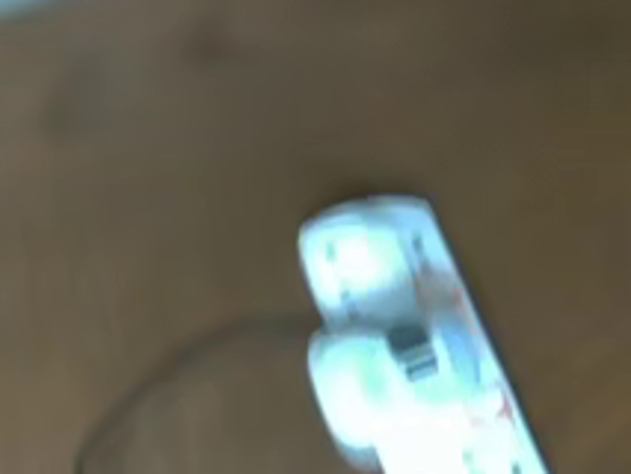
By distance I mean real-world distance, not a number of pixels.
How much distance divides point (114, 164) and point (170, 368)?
116 millimetres

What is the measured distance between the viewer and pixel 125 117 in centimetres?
52.4

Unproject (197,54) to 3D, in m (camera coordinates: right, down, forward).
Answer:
(-0.067, -0.102, 0.531)

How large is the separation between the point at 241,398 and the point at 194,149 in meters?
0.134

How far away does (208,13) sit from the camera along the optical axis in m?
0.537

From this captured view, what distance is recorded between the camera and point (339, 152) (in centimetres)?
50.9

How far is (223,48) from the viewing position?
530 mm

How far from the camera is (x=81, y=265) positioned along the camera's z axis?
50.4 cm

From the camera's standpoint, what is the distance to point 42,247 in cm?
50.8

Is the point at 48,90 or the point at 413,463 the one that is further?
the point at 48,90

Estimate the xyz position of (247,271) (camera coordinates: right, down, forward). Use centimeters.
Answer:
(-3.7, 1.7, 49.6)

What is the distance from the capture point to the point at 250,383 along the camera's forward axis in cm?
48.1

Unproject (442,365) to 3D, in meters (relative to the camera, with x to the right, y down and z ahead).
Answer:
(0.051, 0.053, 0.420)

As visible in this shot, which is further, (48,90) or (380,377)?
(48,90)

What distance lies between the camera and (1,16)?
0.548 metres

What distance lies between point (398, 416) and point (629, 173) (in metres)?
0.176

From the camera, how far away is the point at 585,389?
0.471 metres

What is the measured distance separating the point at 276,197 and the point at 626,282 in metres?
0.172

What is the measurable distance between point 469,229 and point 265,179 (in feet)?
0.348

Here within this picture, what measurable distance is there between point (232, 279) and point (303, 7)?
158 mm
